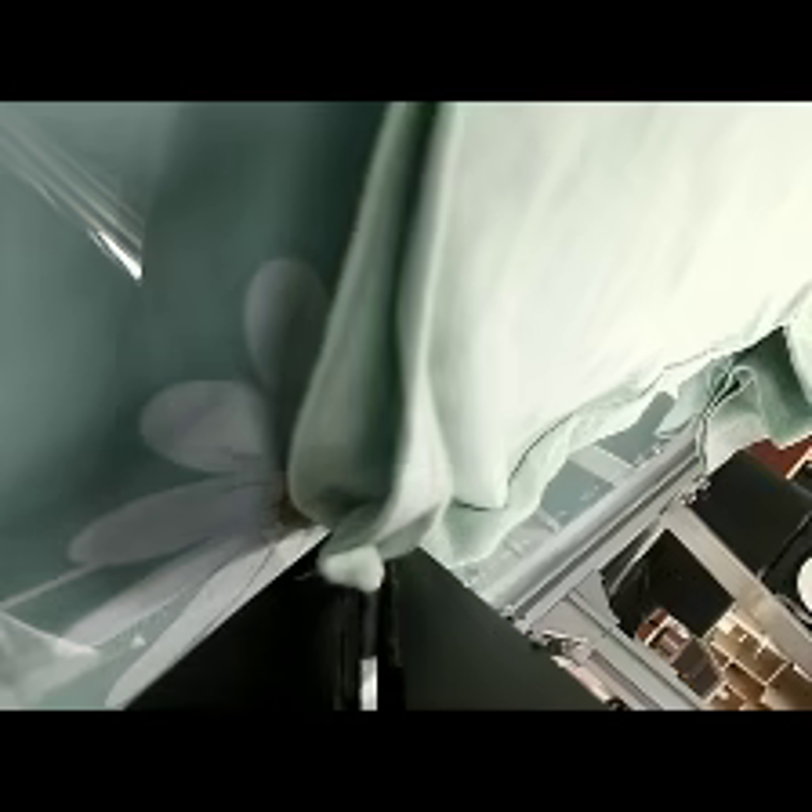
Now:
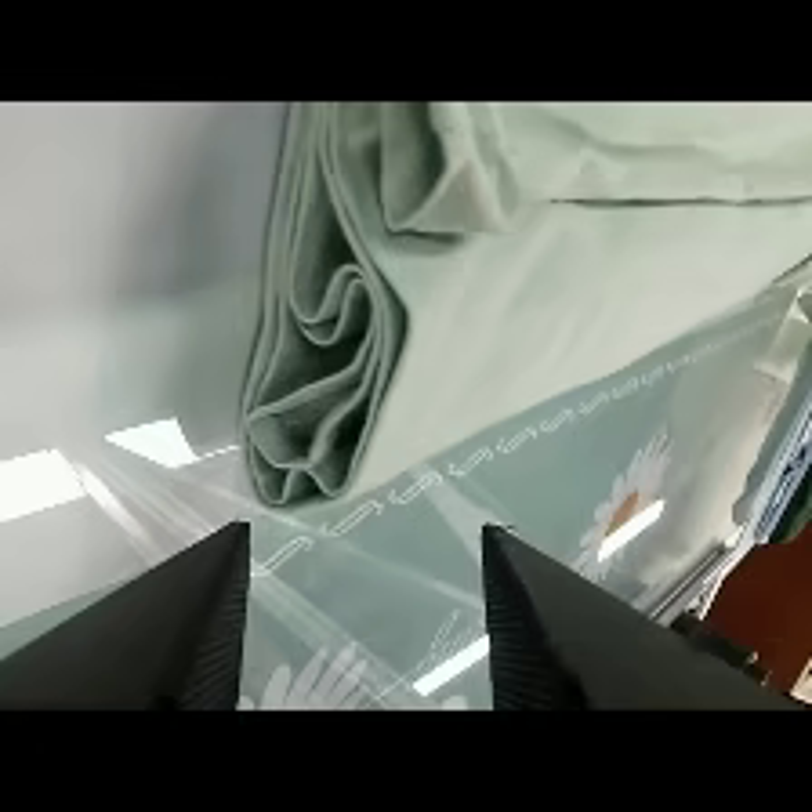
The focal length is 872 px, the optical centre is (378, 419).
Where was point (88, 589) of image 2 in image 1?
out of view
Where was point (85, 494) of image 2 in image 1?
out of view
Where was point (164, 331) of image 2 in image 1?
out of view
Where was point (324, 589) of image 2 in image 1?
out of view
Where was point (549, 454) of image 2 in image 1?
out of view
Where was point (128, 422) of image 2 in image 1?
out of view
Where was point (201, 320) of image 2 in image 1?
out of view
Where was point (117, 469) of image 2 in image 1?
out of view
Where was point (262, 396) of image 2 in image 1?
out of view
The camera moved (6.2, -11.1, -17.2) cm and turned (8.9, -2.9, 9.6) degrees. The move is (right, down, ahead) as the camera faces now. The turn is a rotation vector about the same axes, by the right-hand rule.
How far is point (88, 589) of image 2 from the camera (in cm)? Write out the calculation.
Match in image 1: out of view, so can't triangulate
Depth by eye ≈ 21.5 cm
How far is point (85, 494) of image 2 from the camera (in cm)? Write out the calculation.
Match in image 1: out of view, so can't triangulate
Depth by eye ≈ 20.0 cm
